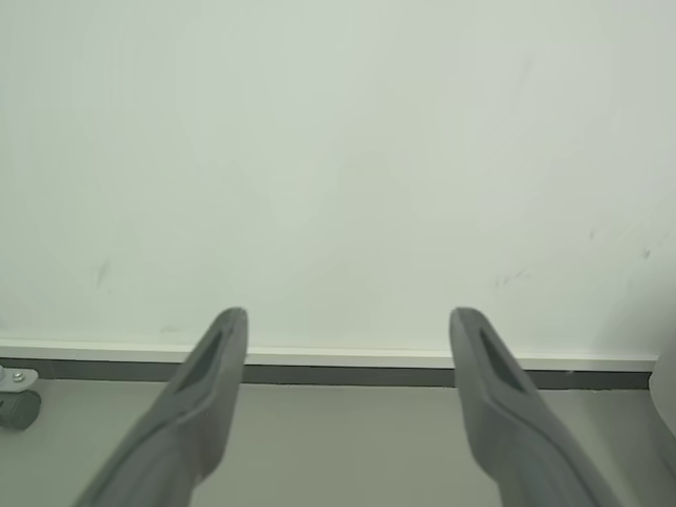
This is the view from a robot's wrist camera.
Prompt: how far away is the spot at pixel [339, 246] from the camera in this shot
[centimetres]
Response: 68.4 cm

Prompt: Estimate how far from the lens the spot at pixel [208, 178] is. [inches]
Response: 25.1 in

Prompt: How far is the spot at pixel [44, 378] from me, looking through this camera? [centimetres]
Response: 74.7 cm

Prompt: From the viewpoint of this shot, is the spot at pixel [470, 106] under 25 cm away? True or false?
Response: False

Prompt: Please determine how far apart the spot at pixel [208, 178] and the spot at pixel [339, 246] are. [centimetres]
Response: 18.8 cm

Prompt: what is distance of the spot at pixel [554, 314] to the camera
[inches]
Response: 29.2 in

